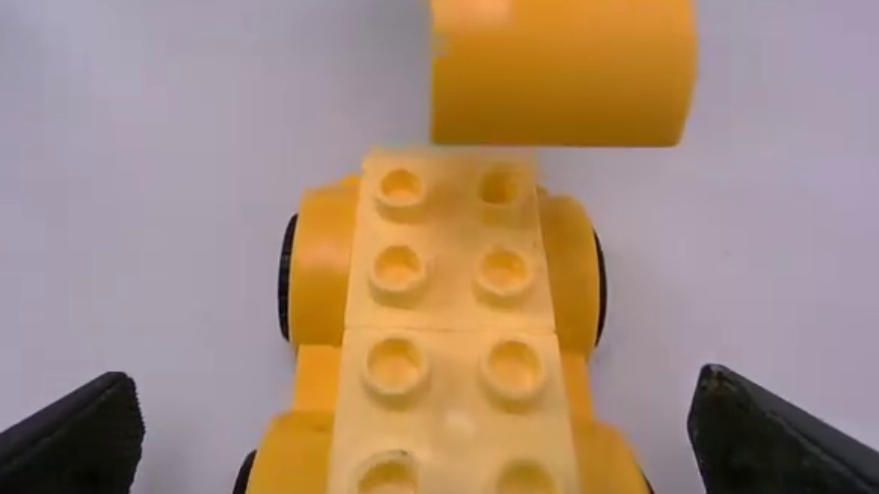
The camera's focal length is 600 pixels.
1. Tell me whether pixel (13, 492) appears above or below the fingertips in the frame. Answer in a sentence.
In the frame, pixel (13, 492) is below the fingertips.
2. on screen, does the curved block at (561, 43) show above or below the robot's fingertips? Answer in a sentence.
In the picture, the curved block at (561, 43) is above the robot's fingertips.
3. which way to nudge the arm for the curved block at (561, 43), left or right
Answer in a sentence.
Measured against the claw, the curved block at (561, 43) lies right.
